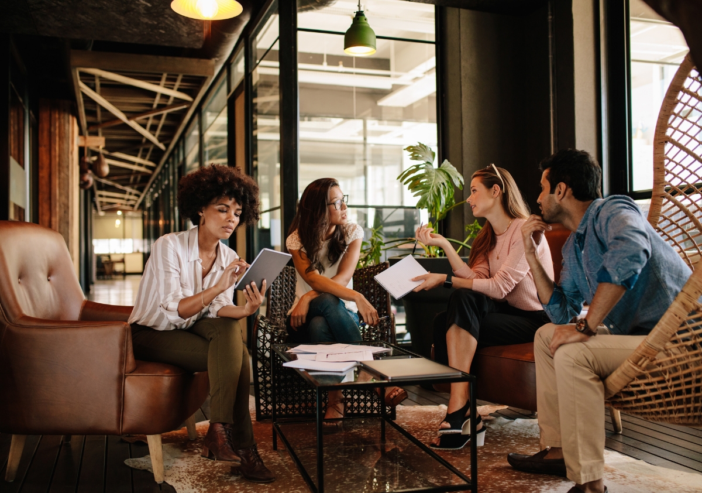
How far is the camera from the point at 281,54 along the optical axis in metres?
4.05

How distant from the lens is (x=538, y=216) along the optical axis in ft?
6.93

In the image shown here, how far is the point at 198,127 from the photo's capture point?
8414 mm

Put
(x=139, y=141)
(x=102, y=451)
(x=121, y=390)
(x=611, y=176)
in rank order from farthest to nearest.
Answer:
(x=139, y=141) → (x=611, y=176) → (x=102, y=451) → (x=121, y=390)

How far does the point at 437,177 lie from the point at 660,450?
2040 mm

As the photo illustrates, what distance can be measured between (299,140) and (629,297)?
2855 mm

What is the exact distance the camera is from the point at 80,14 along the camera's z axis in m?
4.20

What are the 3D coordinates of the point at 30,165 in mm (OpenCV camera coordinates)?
(-3661, -924, 6562)

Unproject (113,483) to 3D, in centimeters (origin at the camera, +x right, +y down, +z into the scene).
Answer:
(-85, 85, 206)

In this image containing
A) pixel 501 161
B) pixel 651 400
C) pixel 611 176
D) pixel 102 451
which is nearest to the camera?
pixel 651 400

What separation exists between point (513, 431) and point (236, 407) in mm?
1290

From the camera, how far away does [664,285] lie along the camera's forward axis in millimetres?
1798

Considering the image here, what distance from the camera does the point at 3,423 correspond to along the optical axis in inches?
79.2

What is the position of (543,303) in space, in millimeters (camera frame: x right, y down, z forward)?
(738, 216, 2203)

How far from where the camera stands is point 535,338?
6.95 feet

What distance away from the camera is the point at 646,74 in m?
3.29

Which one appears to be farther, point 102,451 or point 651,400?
point 102,451

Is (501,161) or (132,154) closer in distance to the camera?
(501,161)

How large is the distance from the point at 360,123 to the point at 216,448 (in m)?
2.97

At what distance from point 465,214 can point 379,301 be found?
1.43m

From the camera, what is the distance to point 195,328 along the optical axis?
2.32m

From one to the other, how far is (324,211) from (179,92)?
5.87m

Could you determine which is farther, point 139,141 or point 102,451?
point 139,141
